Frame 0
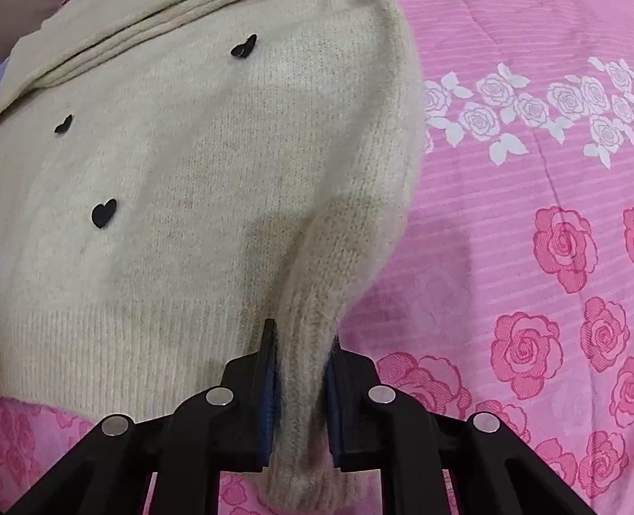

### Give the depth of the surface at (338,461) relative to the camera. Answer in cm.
6.9 cm

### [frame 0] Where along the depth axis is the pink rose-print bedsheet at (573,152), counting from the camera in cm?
14.3 cm

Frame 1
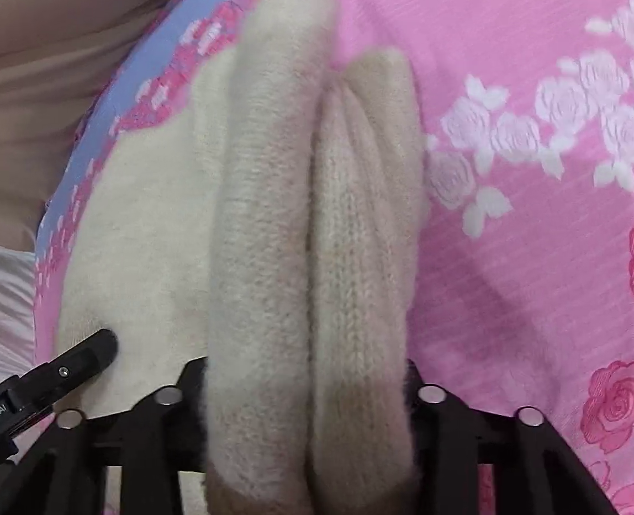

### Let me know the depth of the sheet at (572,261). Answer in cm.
8.5 cm

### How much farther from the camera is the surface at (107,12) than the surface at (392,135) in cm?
27.0 cm

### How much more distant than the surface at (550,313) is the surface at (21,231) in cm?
60.5 cm

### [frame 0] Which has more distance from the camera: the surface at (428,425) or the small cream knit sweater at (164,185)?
the small cream knit sweater at (164,185)

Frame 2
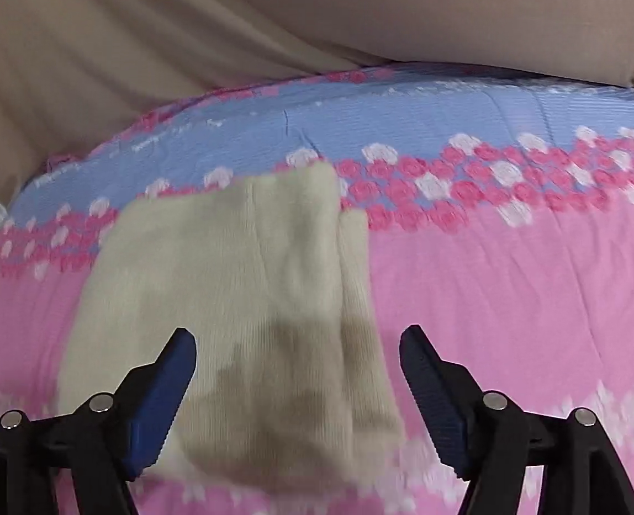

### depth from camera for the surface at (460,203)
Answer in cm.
31.3 cm

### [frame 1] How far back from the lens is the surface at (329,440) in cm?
6.8 cm

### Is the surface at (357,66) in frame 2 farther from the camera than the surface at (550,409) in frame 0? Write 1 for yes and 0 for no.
1

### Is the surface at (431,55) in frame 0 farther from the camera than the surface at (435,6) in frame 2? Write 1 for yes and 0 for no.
0

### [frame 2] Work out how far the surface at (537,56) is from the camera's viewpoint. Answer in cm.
35.7 cm

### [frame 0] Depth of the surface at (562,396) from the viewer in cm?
11.9 cm

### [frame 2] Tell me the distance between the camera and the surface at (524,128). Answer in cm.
36.6 cm

